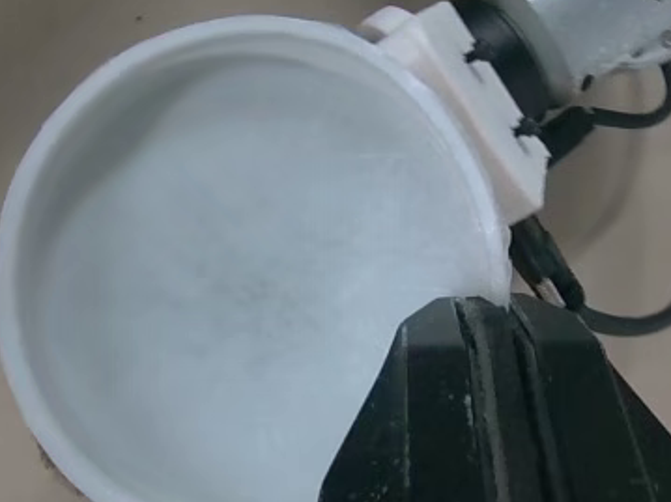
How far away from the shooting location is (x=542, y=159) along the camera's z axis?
0.608 ft

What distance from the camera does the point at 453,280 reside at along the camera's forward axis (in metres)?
0.105

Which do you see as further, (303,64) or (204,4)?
(204,4)

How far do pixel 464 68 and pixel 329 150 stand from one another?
7.9 centimetres

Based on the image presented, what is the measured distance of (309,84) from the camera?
0.342 ft

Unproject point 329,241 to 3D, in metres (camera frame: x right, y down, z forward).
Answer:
(-0.001, -0.001, 0.111)

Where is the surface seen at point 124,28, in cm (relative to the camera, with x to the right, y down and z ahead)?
(-6.5, -6.9, 23.5)

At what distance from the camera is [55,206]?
104 millimetres

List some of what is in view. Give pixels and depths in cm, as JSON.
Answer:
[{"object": "lid", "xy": [234, 286], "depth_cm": 11.3}]

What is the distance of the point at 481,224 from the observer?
0.102m

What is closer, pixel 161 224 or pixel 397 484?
pixel 397 484

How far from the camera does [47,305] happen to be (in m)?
0.106

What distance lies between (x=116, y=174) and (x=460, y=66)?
3.76 inches

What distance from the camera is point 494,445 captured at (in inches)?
2.51

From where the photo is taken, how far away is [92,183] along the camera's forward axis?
0.349 ft

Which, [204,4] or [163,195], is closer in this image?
[163,195]
